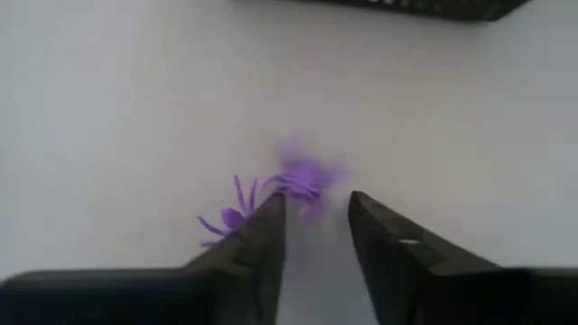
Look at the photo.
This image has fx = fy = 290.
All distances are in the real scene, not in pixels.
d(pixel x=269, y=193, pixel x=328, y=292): 40mm.
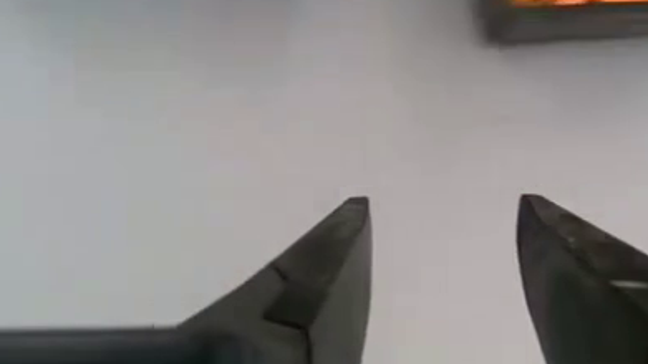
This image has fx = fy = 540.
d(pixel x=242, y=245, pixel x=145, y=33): 97mm.
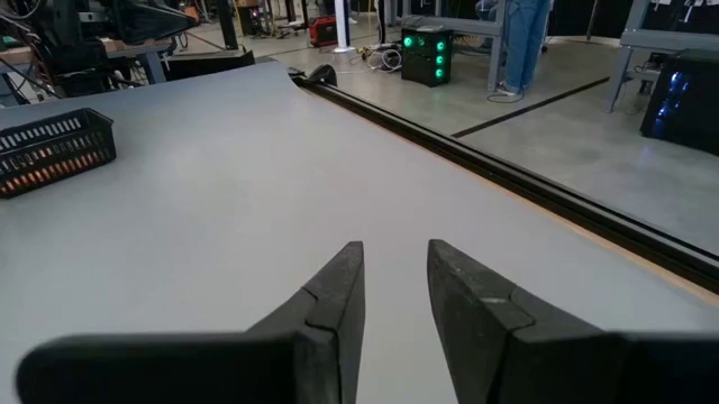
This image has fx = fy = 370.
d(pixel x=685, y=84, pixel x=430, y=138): 2491mm.
